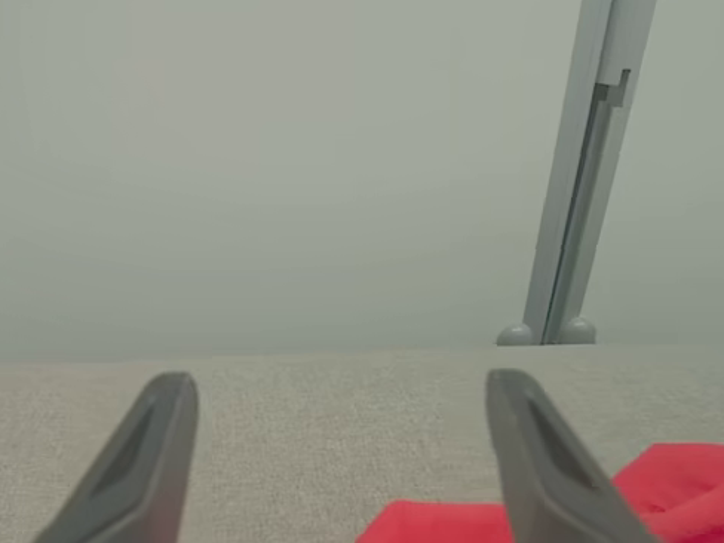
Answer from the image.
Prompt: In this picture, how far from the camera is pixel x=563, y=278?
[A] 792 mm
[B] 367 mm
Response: A

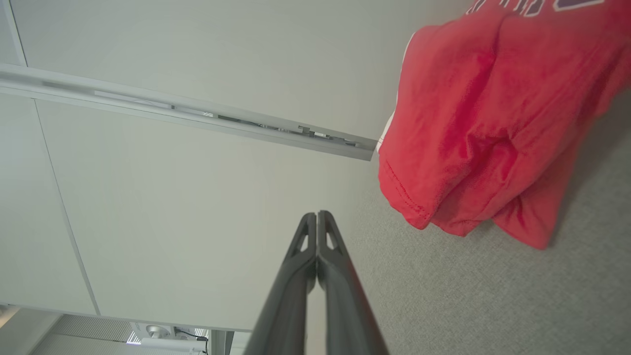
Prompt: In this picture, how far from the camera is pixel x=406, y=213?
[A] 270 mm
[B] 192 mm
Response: B

